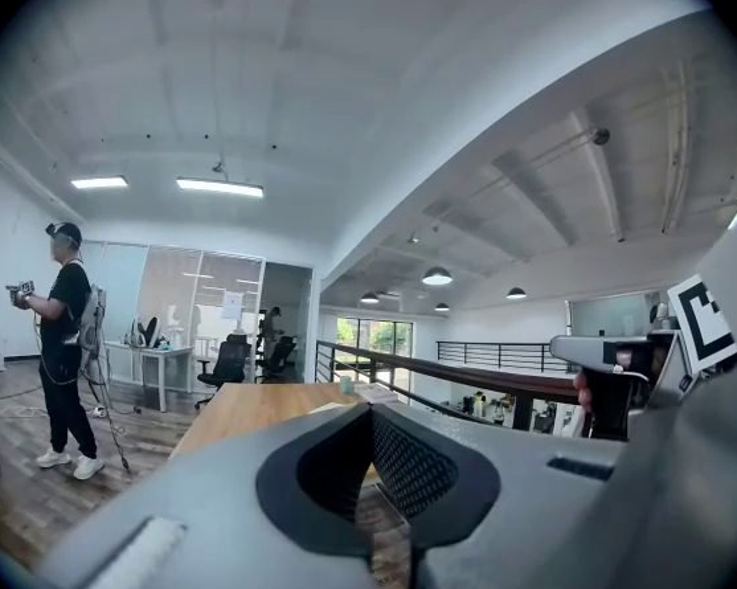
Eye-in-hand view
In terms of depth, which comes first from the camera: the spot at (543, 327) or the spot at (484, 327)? spot at (543, 327)
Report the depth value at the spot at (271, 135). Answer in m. 2.28
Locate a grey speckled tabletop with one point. grey speckled tabletop not visible
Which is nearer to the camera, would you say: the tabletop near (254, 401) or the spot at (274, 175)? tabletop near (254, 401)
